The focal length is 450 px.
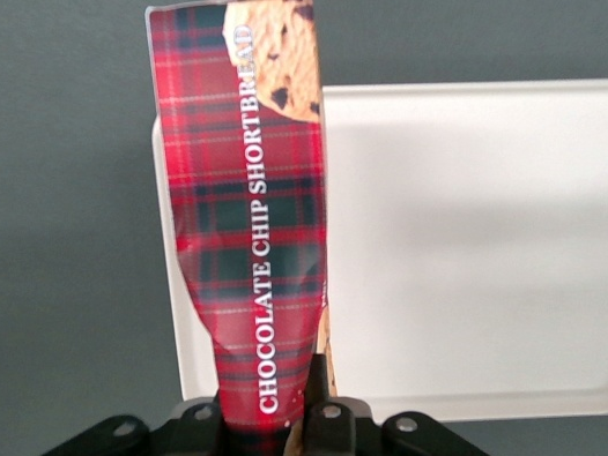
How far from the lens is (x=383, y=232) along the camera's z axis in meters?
0.33

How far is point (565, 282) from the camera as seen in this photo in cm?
34.4

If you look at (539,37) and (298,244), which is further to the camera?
(539,37)

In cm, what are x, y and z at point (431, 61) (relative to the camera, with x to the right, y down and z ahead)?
(8.8, -11.4, 30.6)

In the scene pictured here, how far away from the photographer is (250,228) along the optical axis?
106mm

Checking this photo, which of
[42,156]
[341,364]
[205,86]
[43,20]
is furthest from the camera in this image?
[341,364]

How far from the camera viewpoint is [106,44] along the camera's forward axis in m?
0.30

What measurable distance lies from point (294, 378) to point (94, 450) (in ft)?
0.16

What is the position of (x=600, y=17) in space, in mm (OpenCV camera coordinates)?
(200, -142, 299)

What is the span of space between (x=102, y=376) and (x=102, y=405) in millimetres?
28

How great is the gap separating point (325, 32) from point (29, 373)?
35.2 cm

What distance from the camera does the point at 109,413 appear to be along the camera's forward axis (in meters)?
0.38

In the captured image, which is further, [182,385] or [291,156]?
[182,385]

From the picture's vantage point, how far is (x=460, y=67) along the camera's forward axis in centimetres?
30.7

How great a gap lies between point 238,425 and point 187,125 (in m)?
0.07

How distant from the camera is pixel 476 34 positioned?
11.87 inches

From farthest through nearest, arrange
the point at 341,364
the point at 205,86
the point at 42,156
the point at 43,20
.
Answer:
the point at 341,364, the point at 42,156, the point at 43,20, the point at 205,86

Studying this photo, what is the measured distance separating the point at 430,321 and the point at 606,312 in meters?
0.14

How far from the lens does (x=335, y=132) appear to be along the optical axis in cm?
31.5

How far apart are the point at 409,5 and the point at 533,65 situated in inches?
3.76

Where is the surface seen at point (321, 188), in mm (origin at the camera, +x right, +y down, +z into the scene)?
(4, -9, 106)

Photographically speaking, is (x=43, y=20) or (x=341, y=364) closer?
(x=43, y=20)

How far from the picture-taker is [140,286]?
347mm
